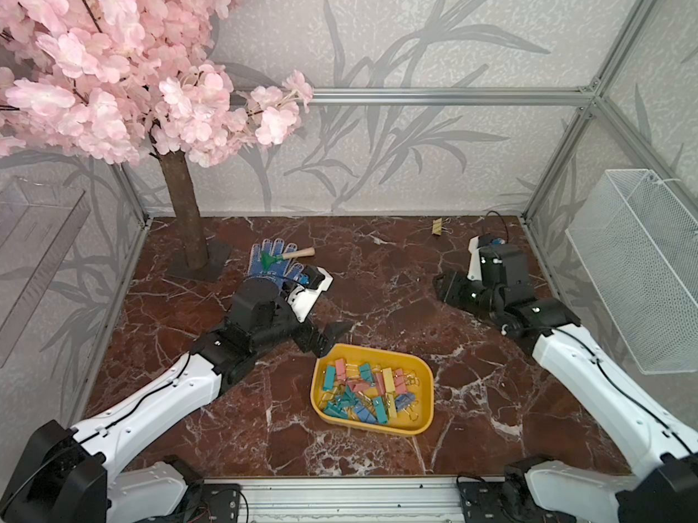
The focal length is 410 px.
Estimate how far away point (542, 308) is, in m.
0.573
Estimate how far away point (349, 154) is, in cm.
112.0
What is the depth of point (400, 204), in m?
1.257
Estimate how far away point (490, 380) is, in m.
0.909
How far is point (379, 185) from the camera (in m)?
1.204
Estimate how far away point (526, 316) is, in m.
0.561
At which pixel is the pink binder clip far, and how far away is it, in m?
(400, 374), 0.884 m
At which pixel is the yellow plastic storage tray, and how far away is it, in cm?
(383, 388), 87.3 cm
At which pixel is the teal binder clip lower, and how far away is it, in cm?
(329, 376), 88.9 cm
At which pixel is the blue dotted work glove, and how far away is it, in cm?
(286, 266), 111.1 cm
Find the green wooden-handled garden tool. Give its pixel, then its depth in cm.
(268, 259), 112.0 cm
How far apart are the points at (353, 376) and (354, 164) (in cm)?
57.0
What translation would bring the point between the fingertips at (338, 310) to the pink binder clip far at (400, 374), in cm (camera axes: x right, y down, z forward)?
14.0, 15.4, 11.2
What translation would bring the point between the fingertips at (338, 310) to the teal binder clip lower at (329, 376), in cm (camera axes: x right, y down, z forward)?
-1.2, 16.1, 11.7
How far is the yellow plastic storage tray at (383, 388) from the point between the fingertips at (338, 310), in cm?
23.1
